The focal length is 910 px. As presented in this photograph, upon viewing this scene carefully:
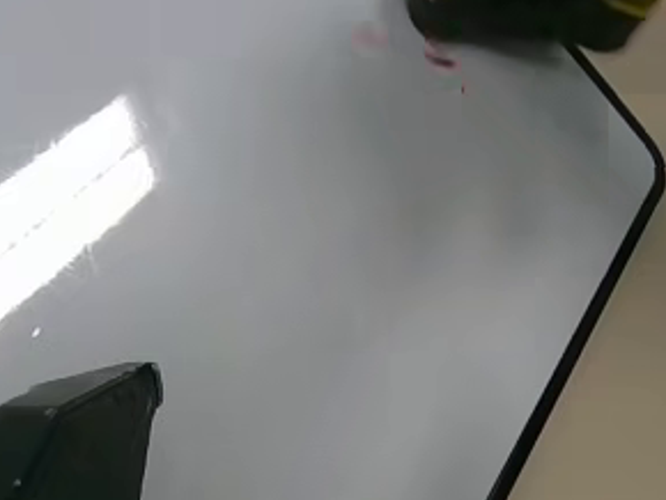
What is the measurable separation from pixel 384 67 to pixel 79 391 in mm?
166

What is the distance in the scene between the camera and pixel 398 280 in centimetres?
21.7

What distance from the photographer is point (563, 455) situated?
0.683 feet

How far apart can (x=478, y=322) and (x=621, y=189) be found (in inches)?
2.91

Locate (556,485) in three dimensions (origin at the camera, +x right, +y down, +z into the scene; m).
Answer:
(0.052, 0.054, 0.202)

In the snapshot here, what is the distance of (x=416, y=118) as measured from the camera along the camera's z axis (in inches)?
9.25

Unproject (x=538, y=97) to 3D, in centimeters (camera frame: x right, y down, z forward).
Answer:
(5.9, -4.3, 25.9)

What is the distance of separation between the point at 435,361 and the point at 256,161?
0.063 meters

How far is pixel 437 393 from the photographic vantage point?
21.2 centimetres

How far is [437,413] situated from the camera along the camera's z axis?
21.1 cm

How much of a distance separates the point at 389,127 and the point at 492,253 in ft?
0.137

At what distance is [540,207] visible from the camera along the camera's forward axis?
24.7 centimetres

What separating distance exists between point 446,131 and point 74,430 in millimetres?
176

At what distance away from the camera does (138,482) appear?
3.80 inches

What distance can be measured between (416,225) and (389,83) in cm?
3.8

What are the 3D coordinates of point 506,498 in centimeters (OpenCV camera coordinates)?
(4.0, 5.7, 20.2)

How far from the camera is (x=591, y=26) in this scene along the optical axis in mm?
227

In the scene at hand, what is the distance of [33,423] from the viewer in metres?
0.074
